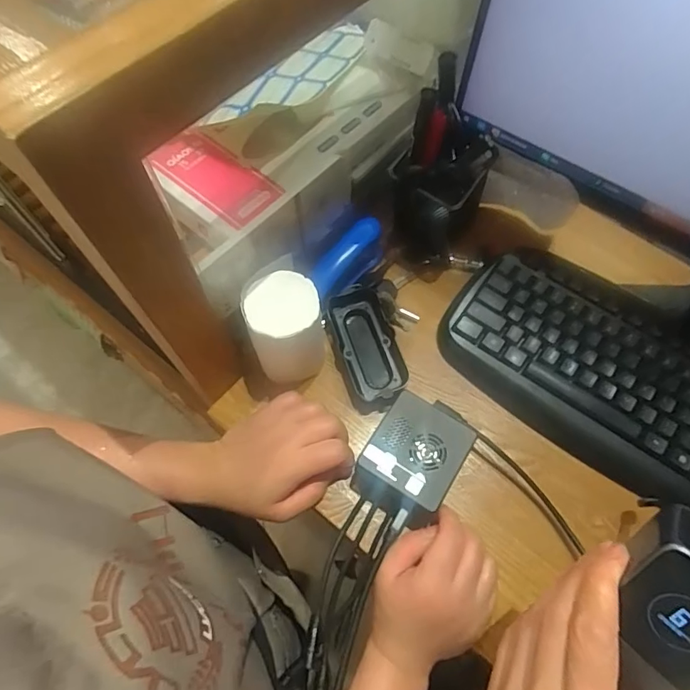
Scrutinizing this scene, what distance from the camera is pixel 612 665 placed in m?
0.210

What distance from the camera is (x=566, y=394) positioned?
0.436 meters

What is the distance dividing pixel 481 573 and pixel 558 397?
0.175 m

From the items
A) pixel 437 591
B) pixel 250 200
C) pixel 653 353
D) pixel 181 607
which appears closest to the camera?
pixel 181 607

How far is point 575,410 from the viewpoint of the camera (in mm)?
432

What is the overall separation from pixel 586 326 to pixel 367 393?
0.703ft

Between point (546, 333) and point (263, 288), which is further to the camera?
point (546, 333)

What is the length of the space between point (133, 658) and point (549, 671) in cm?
19.0

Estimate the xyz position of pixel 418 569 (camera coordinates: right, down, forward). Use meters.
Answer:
(0.054, 0.163, 0.352)

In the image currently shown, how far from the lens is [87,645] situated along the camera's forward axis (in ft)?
0.702

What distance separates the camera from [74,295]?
27.97 inches

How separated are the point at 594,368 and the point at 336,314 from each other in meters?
0.244

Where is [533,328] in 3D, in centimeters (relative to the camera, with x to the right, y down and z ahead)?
(17.7, -1.6, 44.9)

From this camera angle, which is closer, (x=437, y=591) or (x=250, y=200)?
(x=437, y=591)

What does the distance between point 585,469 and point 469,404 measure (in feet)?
0.373

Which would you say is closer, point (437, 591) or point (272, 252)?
point (437, 591)

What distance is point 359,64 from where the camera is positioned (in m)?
0.441

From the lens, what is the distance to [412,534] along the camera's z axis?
0.379 m

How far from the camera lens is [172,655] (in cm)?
23.9

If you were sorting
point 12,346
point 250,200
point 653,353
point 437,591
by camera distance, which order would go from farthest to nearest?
point 12,346 > point 653,353 > point 250,200 > point 437,591

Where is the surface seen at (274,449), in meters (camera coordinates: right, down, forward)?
(-0.056, 0.084, 0.396)

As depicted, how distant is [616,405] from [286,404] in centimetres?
29.2

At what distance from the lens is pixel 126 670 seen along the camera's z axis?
216 millimetres
